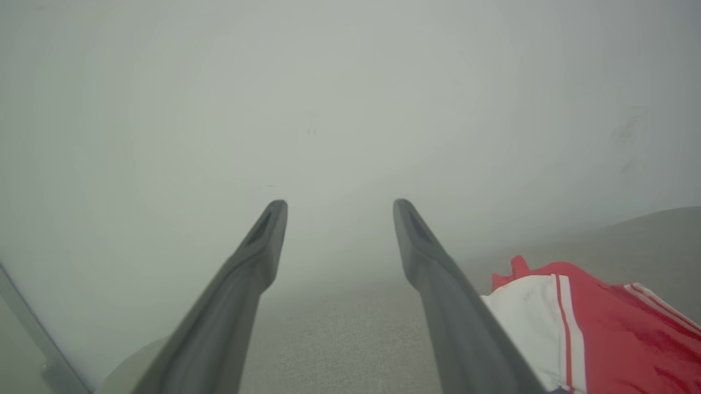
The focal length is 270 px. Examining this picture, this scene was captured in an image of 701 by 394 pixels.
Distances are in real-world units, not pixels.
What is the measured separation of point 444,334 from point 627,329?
0.999 ft

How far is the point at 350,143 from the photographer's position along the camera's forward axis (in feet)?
1.80

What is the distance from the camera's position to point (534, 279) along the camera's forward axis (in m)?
0.33

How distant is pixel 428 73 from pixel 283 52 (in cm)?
28.2

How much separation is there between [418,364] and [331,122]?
1.387 ft

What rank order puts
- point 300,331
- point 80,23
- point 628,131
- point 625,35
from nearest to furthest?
point 300,331
point 80,23
point 625,35
point 628,131

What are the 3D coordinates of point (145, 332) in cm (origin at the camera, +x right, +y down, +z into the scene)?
(-49.6, 35.0, 62.9)

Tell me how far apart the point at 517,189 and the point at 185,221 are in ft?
2.44

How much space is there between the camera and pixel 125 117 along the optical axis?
493 mm

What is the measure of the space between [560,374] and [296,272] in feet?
1.65

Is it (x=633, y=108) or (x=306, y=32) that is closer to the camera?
(x=306, y=32)

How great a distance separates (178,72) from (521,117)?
69.5 cm

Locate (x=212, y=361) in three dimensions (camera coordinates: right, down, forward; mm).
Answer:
(-30, 37, 56)

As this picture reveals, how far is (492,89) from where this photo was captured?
0.55m

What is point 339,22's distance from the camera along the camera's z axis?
490 millimetres

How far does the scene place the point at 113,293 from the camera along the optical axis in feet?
1.94

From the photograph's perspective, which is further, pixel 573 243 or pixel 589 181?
pixel 589 181

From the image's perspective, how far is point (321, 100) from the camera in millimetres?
521

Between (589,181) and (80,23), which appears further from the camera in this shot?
(589,181)

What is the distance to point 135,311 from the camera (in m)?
0.61

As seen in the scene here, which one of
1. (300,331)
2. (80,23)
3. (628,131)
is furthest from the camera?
(628,131)

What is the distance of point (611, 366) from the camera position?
0.660ft

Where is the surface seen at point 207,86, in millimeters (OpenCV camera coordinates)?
(-266, -193, 496)
